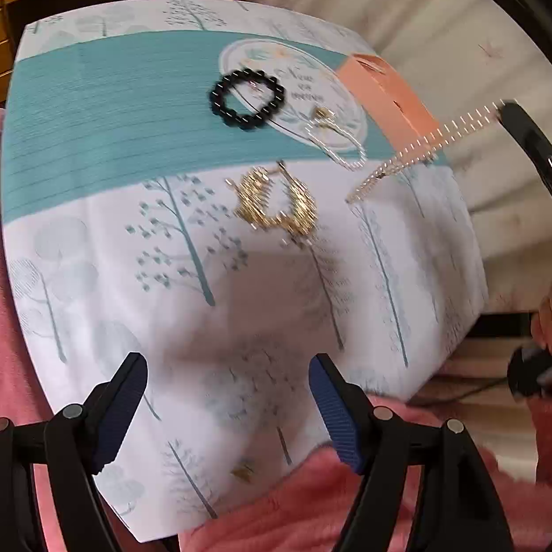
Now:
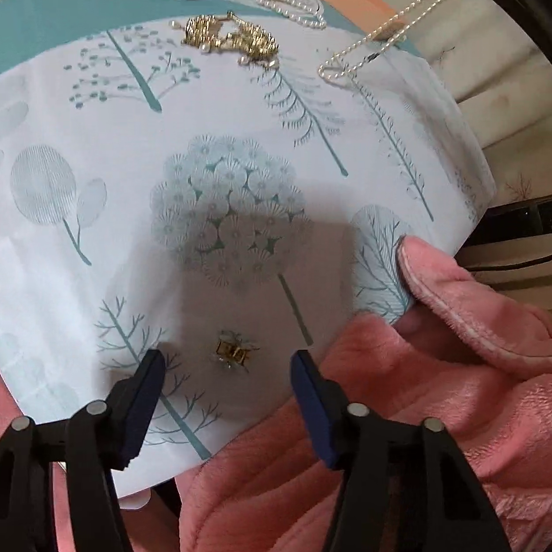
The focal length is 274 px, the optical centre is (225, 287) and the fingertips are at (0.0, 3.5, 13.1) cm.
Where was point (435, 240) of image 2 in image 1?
[404, 383]
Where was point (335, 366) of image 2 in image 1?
[300, 482]
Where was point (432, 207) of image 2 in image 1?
[410, 354]
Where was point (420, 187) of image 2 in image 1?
[403, 339]
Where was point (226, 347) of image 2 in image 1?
[238, 471]
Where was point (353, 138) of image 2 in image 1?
[358, 312]
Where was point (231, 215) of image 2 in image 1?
[254, 392]
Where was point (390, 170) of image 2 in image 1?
[382, 332]
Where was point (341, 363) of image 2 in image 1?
[305, 479]
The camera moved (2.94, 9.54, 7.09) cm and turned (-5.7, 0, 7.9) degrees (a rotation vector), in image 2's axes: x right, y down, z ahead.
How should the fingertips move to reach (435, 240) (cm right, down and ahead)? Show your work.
Match in image 1: (404, 383)
Lens distortion: too large to triangulate
Depth by eye ≈ 18.9 cm
Right of the camera ≈ 18.9 cm
Down from the camera ≈ -4.2 cm
From the fingertips = (right, down, depth) - fingertips = (18.9, -4.2, 18.9) - (0.0, 3.5, 13.1) = (18.9, -7.7, 5.8) cm
Would closing now pinch that exact spot? no
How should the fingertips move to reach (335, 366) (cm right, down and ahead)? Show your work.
Match in image 1: (300, 482)
Lens distortion: too large to triangulate
Depth by eye ≈ 13.9 cm
Right of the camera ≈ 6.1 cm
Down from the camera ≈ 4.4 cm
From the fingertips = (right, down, depth) - fingertips = (6.1, 4.4, 13.9) - (0.0, 3.5, 13.1) = (6.1, 0.9, 0.8) cm
Would closing now pinch that exact spot? no
